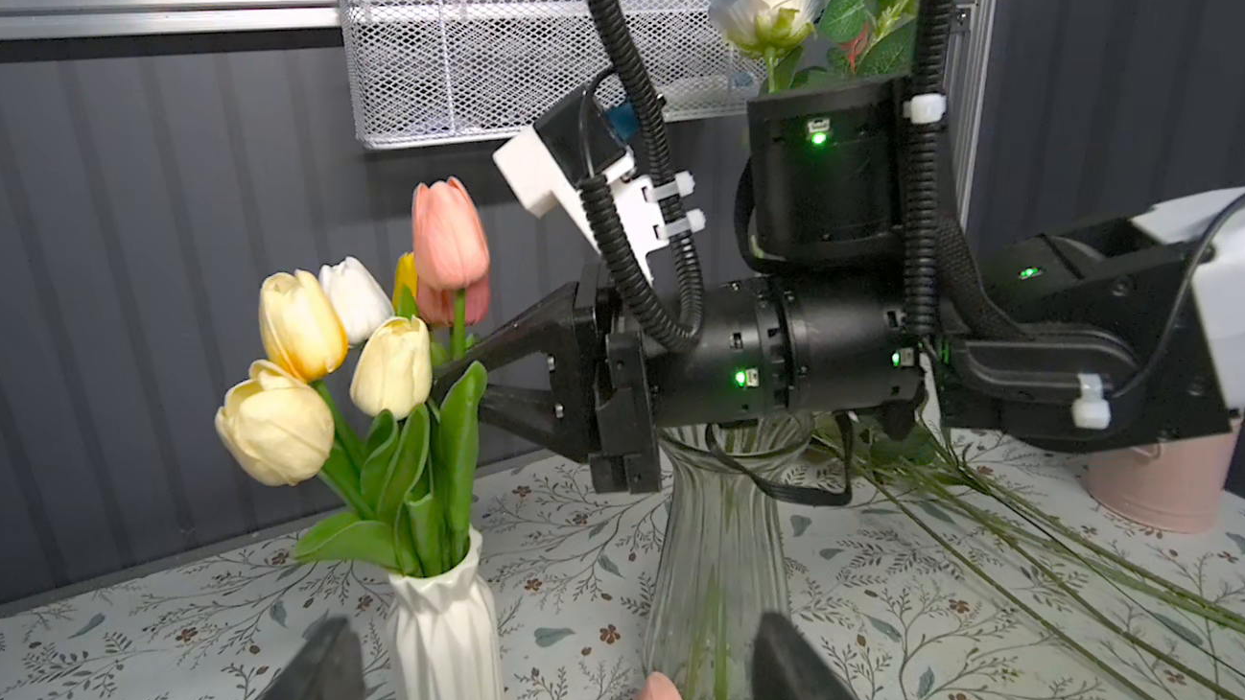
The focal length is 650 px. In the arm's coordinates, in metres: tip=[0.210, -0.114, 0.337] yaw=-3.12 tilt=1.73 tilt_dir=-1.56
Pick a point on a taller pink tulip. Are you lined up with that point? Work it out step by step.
Taller pink tulip: at (451, 235)
Spot straight below the gripper: below the image
Error right in the image ≈ -0.044 m
Error up in the image ≈ 0.213 m
Image right, in the arm's axes = (cos(yaw), sin(yaw)) = (cos(-3.12), sin(-3.12)) = (-1.000, -0.022)
Image up, in the arm's axes = (-sin(yaw), cos(yaw)) = (0.022, -1.000)
Move = error right * image right + error up * image up = -0.044 * (-1.000, -0.022) + 0.213 * (0.022, -1.000) = (0.049, -0.212) m
Target = tip + move = (0.210, -0.114) + (0.049, -0.212) = (0.259, -0.326) m
Distance to move = sqrt(0.049^2 + (-0.212)^2) = 0.218 m
Lined up (within 0.02 m)? 0.218 >= 0.02, so no
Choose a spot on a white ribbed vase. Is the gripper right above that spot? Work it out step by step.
White ribbed vase: at (451, 681)
Spot straight below the gripper: below the image
Error right in the image ≈ -0.068 m
Error up in the image ≈ 0.187 m
Image right, in the arm's axes = (cos(yaw), sin(yaw)) = (cos(-3.12), sin(-3.12)) = (-1.000, -0.022)
Image up, in the arm's axes = (-sin(yaw), cos(yaw)) = (0.022, -1.000)
Move = error right * image right + error up * image up = -0.068 * (-1.000, -0.022) + 0.187 * (0.022, -1.000) = (0.072, -0.186) m
Target = tip + move = (0.210, -0.114) + (0.072, -0.186) = (0.282, -0.300) m
Distance to move = sqrt(0.072^2 + (-0.186)^2) = 0.199 m
Lined up (within 0.02 m)? 0.199 >= 0.02, so no
